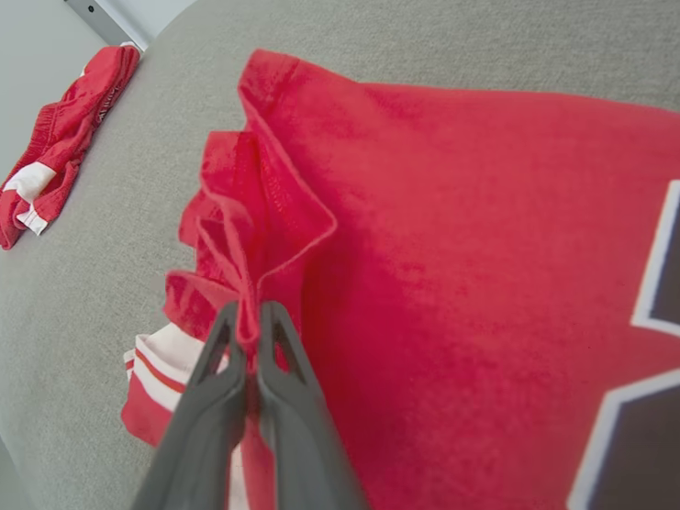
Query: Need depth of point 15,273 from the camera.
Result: 37.5cm
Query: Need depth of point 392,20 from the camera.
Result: 23.9cm
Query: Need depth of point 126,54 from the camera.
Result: 43.9cm
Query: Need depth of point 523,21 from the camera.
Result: 19.3cm
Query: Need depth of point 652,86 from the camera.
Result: 15.3cm
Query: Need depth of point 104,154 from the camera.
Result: 37.5cm
